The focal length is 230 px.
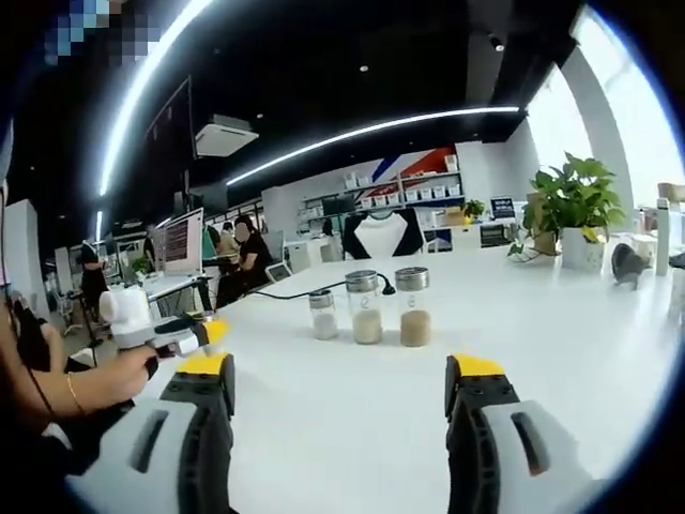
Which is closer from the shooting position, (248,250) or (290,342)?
(290,342)

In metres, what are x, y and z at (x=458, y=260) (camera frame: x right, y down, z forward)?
(0.492, 0.019, 0.843)

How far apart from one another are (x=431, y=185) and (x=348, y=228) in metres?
3.999

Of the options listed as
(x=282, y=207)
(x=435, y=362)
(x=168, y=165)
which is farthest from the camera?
(x=282, y=207)

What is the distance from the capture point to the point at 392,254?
1.246 m

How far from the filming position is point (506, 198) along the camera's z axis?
2441 mm

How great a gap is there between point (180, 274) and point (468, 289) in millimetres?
995

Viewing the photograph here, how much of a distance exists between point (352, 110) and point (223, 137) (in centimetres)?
204.0

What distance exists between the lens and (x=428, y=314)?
33.3 centimetres

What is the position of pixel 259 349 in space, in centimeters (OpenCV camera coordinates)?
(-15.7, 18.3, 39.6)

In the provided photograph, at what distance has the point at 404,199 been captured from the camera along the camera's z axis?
189.93 inches

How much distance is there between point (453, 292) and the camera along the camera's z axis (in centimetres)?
52.3

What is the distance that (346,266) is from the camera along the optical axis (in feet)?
3.750

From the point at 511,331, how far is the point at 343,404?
0.295m

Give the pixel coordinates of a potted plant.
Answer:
[574,209]

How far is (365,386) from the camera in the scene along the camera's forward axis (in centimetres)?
26.1

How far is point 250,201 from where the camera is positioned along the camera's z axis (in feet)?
17.652

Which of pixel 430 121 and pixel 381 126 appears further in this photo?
pixel 430 121
